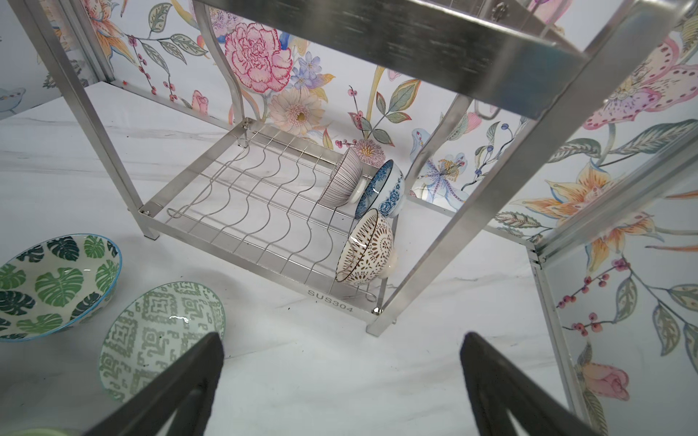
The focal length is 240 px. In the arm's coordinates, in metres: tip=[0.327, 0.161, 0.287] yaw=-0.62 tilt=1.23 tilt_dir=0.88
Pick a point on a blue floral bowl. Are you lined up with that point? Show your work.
Blue floral bowl: pixel (386, 189)
Where the gripper would land if lowered straight down: (294, 416)
Error right in the image ≈ 0.107 m
Error up in the image ≈ 0.253 m
Image right, in the arm's axes = (cos(yaw), sin(yaw)) = (cos(-0.62), sin(-0.62)) = (0.814, -0.581)
Image up, in the arm's axes = (-sin(yaw), cos(yaw)) = (0.581, 0.814)
Move = error right · image right + error up · image up = 0.107 · (0.814, -0.581) + 0.253 · (0.581, 0.814) = (0.234, 0.144) m
Goal = tip + move = (0.327, 0.161) + (0.234, 0.144) = (0.561, 0.305) m
Length of the move = √(0.234² + 0.144²) = 0.275 m
Lined up (within 0.02 m)? 0.275 ≥ 0.02, so no
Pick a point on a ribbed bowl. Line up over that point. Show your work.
Ribbed bowl: pixel (340, 184)
Where the gripper would land if lowered straight down: (294, 416)
Error right in the image ≈ 0.038 m
Error up in the image ≈ 0.273 m
Image right, in the arm's axes = (cos(yaw), sin(yaw)) = (cos(-0.62), sin(-0.62)) = (0.814, -0.581)
Image up, in the arm's axes = (-sin(yaw), cos(yaw)) = (0.581, 0.814)
Move = error right · image right + error up · image up = 0.038 · (0.814, -0.581) + 0.273 · (0.581, 0.814) = (0.190, 0.200) m
Goal = tip + move = (0.327, 0.161) + (0.190, 0.200) = (0.517, 0.361) m
Length of the move = √(0.190² + 0.200²) = 0.276 m
Lined up to begin with (within 0.02 m)? 0.276 ≥ 0.02, so no
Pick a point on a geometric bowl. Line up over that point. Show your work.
Geometric bowl: pixel (162, 340)
Where the gripper would land if lowered straight down: (294, 416)
Error right in the image ≈ -0.172 m
Error up in the image ≈ 0.067 m
Image right, in the arm's axes = (cos(yaw), sin(yaw)) = (cos(-0.62), sin(-0.62)) = (0.814, -0.581)
Image up, in the arm's axes = (-sin(yaw), cos(yaw)) = (0.581, 0.814)
Move = error right · image right + error up · image up = -0.172 · (0.814, -0.581) + 0.067 · (0.581, 0.814) = (-0.101, 0.154) m
Goal = tip + move = (0.327, 0.161) + (-0.101, 0.154) = (0.226, 0.315) m
Length of the move = √((-0.101)² + 0.154²) = 0.184 m
Lined up to begin with (within 0.02 m)? 0.184 ≥ 0.02, so no
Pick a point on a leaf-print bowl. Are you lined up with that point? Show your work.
Leaf-print bowl: pixel (57, 287)
Where the gripper would land if lowered straight down: (294, 416)
Error right in the image ≈ -0.321 m
Error up in the image ≈ 0.119 m
Image right, in the arm's axes = (cos(yaw), sin(yaw)) = (cos(-0.62), sin(-0.62)) = (0.814, -0.581)
Image up, in the arm's axes = (-sin(yaw), cos(yaw)) = (0.581, 0.814)
Move = error right · image right + error up · image up = -0.321 · (0.814, -0.581) + 0.119 · (0.581, 0.814) = (-0.192, 0.283) m
Goal = tip + move = (0.327, 0.161) + (-0.192, 0.283) = (0.135, 0.444) m
Length of the move = √((-0.192)² + 0.283²) = 0.342 m
Lined up (within 0.02 m)? 0.342 ≥ 0.02, so no
